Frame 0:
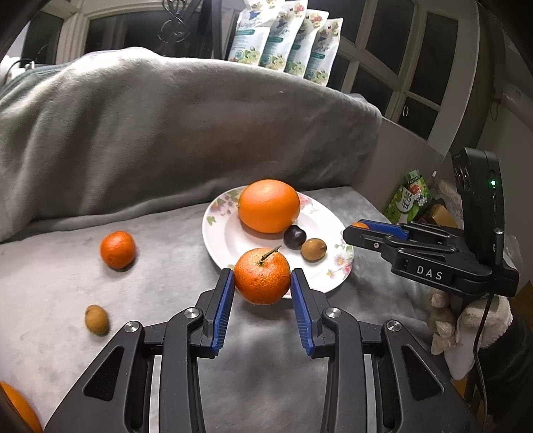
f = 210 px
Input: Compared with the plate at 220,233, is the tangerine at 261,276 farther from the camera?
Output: nope
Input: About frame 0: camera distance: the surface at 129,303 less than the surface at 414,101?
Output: yep
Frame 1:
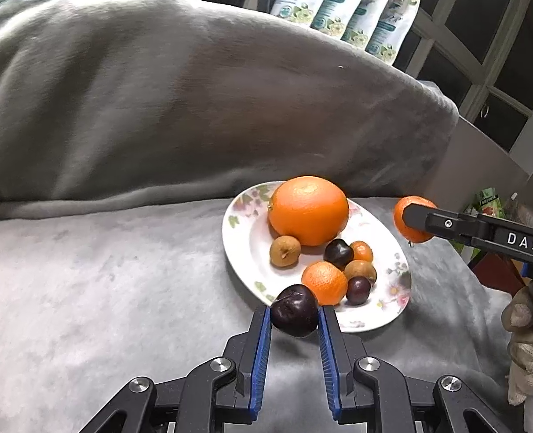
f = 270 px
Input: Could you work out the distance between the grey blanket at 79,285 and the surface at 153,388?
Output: 149 millimetres
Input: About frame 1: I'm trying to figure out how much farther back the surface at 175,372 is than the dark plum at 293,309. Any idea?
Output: 27 millimetres
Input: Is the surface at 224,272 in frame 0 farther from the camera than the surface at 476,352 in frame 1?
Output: nope
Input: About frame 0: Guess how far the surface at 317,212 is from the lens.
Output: 282 millimetres
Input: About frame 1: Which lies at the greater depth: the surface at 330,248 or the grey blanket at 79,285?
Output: the surface at 330,248
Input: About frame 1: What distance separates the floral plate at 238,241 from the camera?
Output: 214 millimetres
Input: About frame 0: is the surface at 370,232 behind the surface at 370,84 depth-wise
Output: nope
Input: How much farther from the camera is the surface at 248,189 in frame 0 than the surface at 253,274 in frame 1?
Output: 40 millimetres
